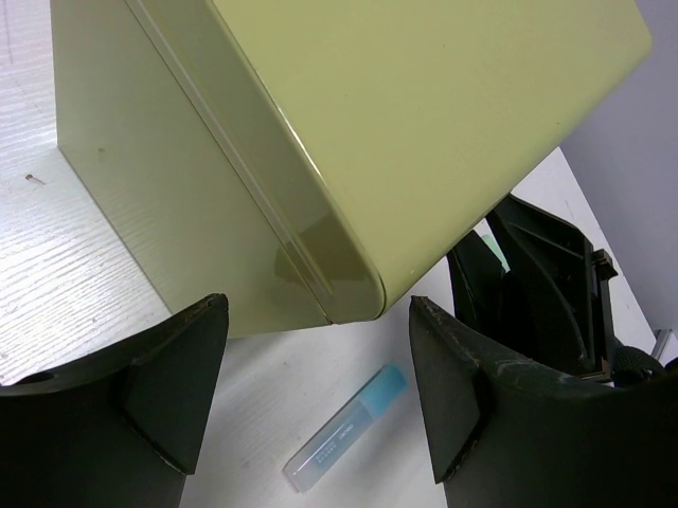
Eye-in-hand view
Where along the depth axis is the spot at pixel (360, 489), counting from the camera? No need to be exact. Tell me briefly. It's 317 millimeters away.
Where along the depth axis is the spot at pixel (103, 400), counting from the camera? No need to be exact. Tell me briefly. It's 70 millimeters away.
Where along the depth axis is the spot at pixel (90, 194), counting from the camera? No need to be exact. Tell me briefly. It's 258 millimeters away.
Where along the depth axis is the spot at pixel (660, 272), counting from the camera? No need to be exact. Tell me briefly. It's 606 millimeters away.
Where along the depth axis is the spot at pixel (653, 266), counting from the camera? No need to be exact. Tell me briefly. It's 609 millimeters away.
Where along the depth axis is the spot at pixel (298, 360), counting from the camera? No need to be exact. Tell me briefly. It's 312 millimeters away.
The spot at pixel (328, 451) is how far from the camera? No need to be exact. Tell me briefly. Close to 297 millimeters.
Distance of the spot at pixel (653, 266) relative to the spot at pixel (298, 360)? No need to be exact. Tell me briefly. Best guess: 587 millimeters.
